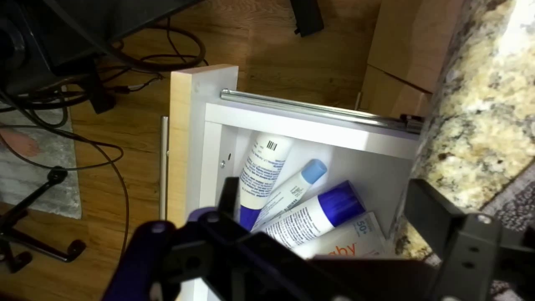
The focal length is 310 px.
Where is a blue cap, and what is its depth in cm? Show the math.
Position in the image: (314, 168)
Endpoints: (304, 179), (322, 162)
Size in the image = sqrt((322 - 304)^2 + (179 - 162)^2) = 25 px
True size ≈ 2.6 cm
Depth = focal length * true size / size in the image = 310 * 2.6 / 25 = 32.2 cm
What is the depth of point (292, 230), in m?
0.33
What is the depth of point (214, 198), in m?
0.29
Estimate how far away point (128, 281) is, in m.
0.08
